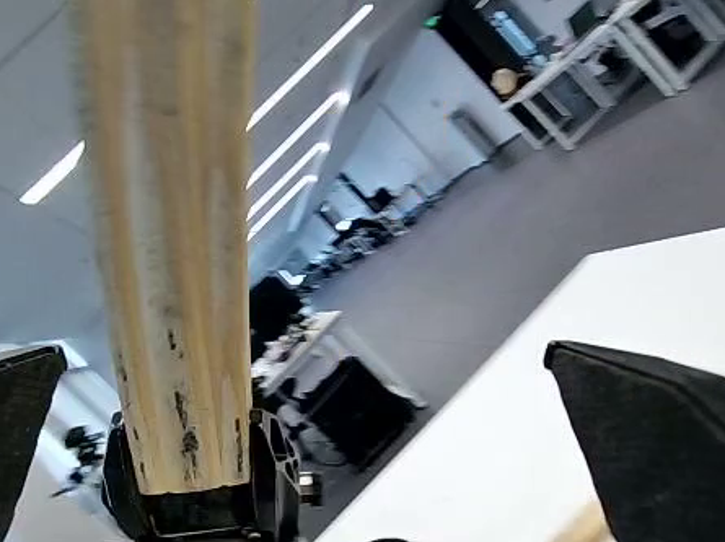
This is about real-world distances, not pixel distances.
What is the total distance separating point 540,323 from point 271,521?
25.60 inches

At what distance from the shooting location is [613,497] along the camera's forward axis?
0.257ft

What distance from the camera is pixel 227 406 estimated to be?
0.153 metres

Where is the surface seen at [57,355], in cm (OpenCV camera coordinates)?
(-5.8, 1.6, 8.8)

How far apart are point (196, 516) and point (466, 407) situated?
22.39 inches

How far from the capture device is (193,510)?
0.195 m

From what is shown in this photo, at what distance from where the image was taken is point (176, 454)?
15.2 centimetres

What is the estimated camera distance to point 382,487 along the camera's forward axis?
0.690 m

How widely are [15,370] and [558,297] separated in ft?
2.650

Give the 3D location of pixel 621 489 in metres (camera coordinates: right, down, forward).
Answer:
(0.039, 0.033, 0.077)

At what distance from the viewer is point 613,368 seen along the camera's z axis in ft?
0.263

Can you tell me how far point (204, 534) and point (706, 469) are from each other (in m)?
0.191

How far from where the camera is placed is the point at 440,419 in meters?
0.742

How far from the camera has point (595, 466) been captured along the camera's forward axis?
8.3cm

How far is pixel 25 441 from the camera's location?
7.6 cm

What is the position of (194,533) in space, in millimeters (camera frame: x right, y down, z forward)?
(-71, 111, 194)

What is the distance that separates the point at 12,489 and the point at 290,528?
15.1 centimetres
